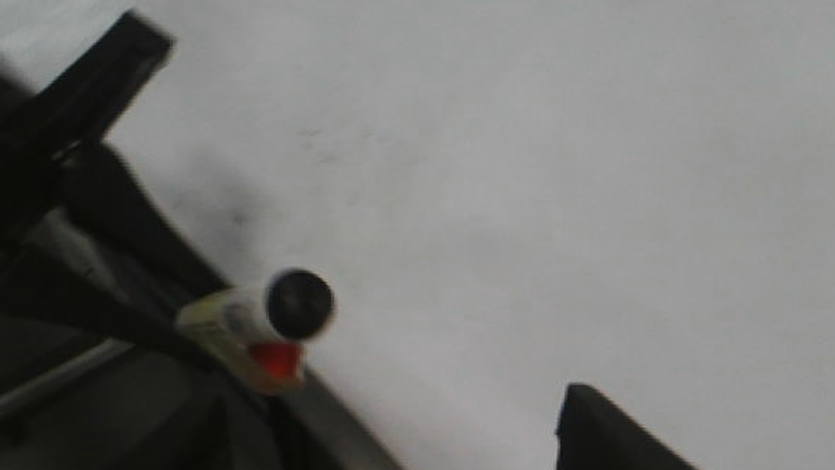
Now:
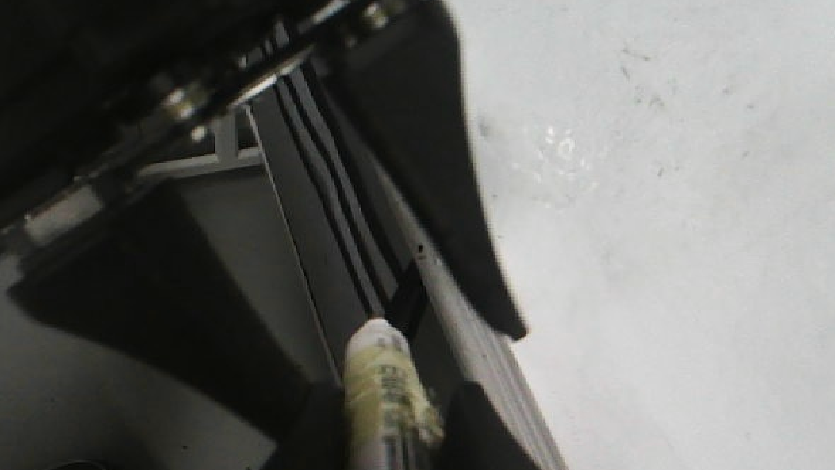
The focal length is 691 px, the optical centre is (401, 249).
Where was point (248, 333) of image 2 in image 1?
moved
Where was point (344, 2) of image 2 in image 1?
moved
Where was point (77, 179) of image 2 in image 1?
moved
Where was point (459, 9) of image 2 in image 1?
[190, 147]
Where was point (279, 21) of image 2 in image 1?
moved
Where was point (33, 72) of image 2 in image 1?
moved
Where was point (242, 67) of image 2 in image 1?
moved
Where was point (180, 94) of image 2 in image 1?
moved
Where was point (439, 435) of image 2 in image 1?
on the gripper
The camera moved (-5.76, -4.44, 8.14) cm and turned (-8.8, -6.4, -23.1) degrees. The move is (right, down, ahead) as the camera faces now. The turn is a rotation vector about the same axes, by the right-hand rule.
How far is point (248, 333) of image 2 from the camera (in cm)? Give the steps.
In image 1: it moved, so can't triangulate
Estimated depth: about 14.7 cm
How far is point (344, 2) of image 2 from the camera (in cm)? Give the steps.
In image 1: it moved, so can't triangulate
Estimated depth: about 12.7 cm
